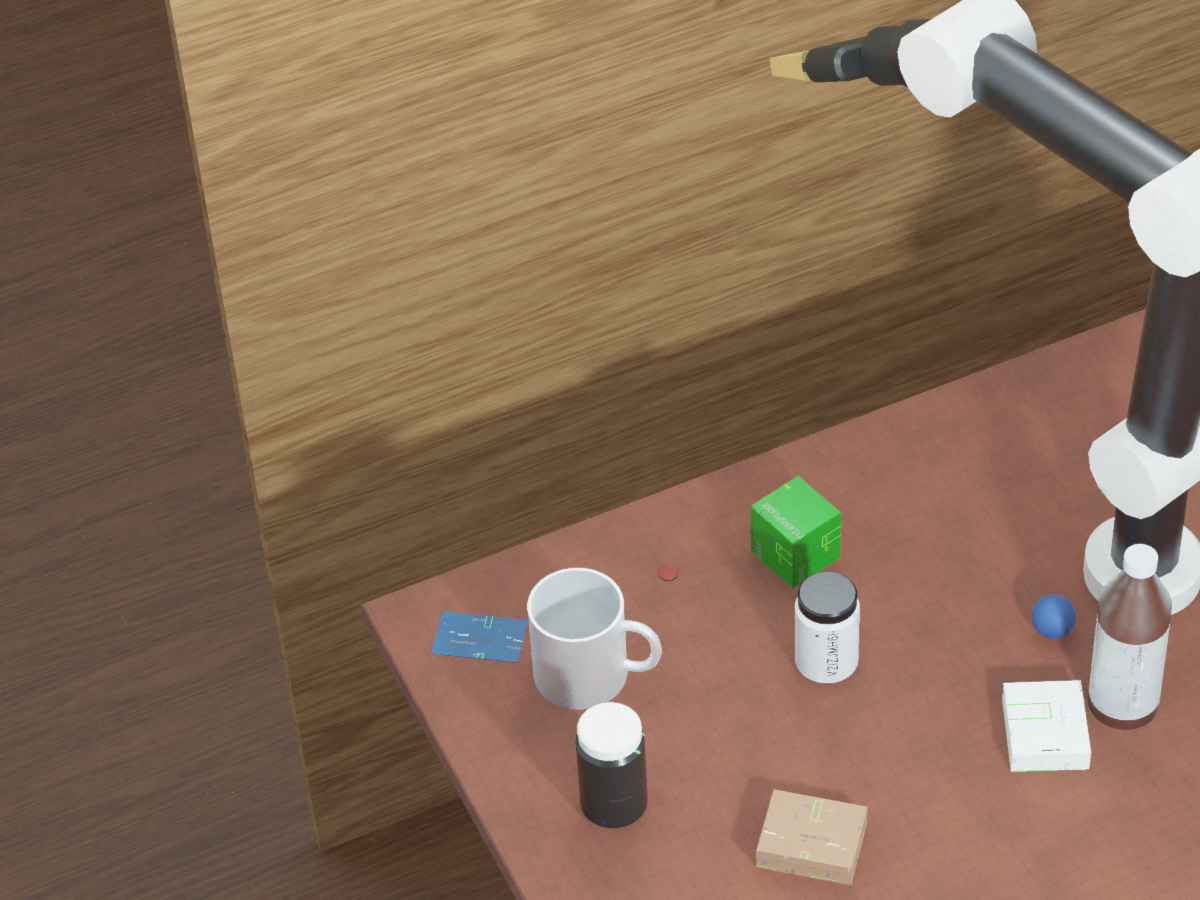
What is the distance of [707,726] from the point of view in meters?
3.111

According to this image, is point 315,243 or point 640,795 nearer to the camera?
point 640,795

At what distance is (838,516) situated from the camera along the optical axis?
10.491 ft

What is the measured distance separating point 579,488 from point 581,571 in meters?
0.640

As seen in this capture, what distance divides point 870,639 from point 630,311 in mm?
579

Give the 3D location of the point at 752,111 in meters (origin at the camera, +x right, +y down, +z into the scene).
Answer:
(0.161, -0.358, 3.458)

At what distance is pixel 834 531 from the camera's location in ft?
10.530

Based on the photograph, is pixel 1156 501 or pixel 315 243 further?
pixel 315 243

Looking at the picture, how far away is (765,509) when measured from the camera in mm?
3202

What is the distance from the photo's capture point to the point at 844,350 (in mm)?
3793

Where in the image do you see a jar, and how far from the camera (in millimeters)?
(827, 627), 3076 millimeters

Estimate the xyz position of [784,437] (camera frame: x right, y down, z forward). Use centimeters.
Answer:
(21.7, -1.5, 385.3)

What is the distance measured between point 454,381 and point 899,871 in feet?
2.745

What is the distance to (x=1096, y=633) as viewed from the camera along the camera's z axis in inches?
119.27

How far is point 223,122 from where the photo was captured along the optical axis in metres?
3.150

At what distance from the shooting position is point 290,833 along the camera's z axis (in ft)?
13.209

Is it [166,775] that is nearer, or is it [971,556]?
[971,556]

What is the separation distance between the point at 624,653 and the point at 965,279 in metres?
0.881
